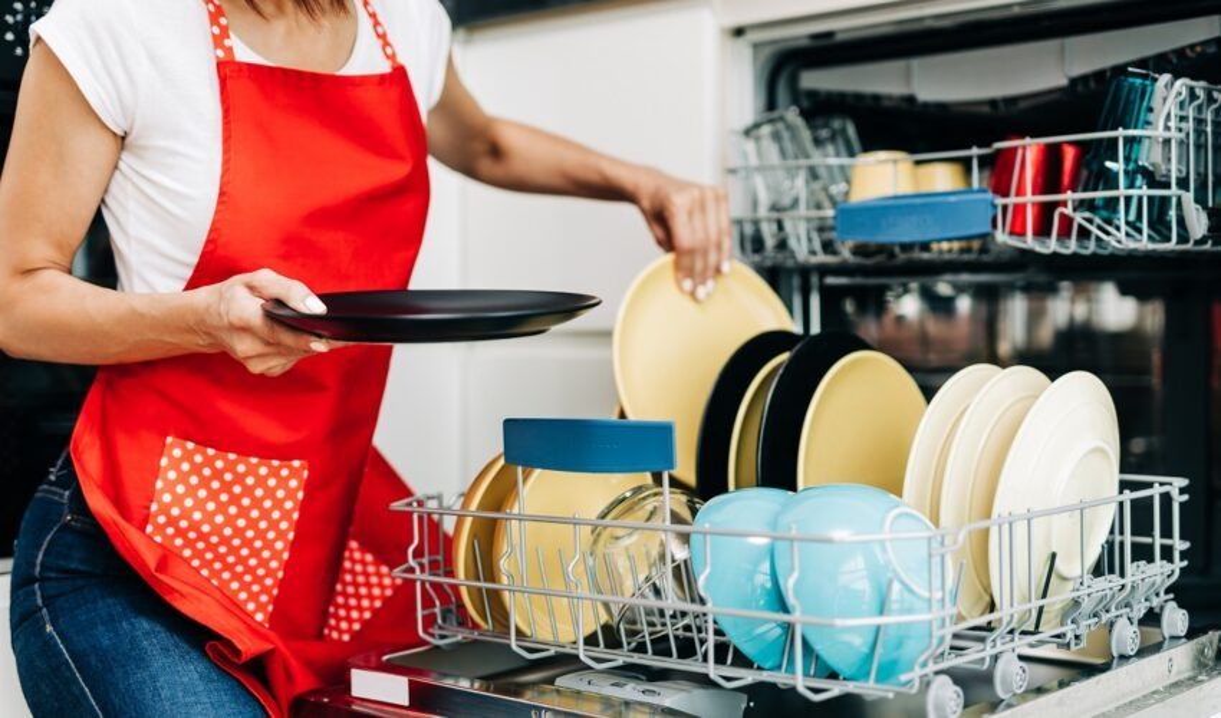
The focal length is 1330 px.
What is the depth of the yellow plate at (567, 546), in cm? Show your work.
Endpoints: (565, 471), (565, 644)
True size ≈ 14.9 cm
Apparent size = 644 - 471 = 173 px
Distance = focal length × true size / apparent size = 1330 × 14.9 / 173 = 114.5 cm
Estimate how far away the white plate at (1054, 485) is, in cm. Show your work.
Endpoints: (1094, 374), (1017, 627)
True size ≈ 20.4 cm
Apparent size = √((1094 - 1017)² + (627 - 374)²) = 264 px
Distance = focal length × true size / apparent size = 1330 × 20.4 / 264 = 102.8 cm
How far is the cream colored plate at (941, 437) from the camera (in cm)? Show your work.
Endpoints: (978, 364), (916, 511)
True size ≈ 12.7 cm
Apparent size = √((978 - 916)² + (511 - 364)²) = 160 px
Distance = focal length × true size / apparent size = 1330 × 12.7 / 160 = 105.6 cm
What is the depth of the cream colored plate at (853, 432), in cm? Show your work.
Endpoints: (864, 350), (864, 485)
True size ≈ 12.3 cm
Apparent size = 485 - 350 = 135 px
Distance = focal length × true size / apparent size = 1330 × 12.3 / 135 = 121.2 cm
